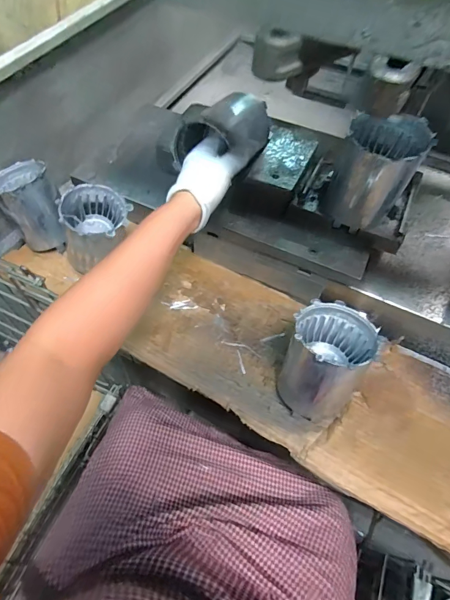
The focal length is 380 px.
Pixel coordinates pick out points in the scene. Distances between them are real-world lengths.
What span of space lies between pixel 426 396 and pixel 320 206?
29.1 centimetres

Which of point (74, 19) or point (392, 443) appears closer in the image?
point (392, 443)

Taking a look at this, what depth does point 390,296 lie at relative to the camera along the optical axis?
21.81 inches

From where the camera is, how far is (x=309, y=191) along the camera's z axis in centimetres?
54.1

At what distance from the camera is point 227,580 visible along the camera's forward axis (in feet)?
1.61

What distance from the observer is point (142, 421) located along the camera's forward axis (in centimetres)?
67.9

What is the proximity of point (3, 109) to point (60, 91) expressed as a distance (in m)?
0.13

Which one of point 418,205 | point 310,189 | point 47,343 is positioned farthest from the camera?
point 418,205

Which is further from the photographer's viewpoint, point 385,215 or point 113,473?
point 113,473

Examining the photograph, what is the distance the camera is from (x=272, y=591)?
48.5cm

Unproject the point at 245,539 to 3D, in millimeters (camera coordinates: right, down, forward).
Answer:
(28, 340, 534)

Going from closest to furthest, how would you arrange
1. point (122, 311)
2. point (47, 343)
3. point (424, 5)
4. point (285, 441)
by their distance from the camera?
point (424, 5) < point (47, 343) < point (122, 311) < point (285, 441)

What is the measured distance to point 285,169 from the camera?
535mm

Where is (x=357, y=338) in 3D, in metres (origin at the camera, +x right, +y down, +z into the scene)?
(0.156, 0.046, 0.461)

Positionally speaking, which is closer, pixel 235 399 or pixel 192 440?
pixel 235 399

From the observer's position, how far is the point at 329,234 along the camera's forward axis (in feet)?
1.76

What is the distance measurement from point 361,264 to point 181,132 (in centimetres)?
29.2

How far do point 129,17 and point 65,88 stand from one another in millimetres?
182

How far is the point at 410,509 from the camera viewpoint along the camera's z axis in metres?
0.44

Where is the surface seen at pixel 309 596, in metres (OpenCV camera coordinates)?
(0.108, 0.386, 0.495)

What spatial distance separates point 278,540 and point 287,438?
18.7 centimetres

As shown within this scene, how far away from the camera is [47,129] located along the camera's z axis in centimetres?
63.1

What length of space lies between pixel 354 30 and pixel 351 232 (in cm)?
29.7
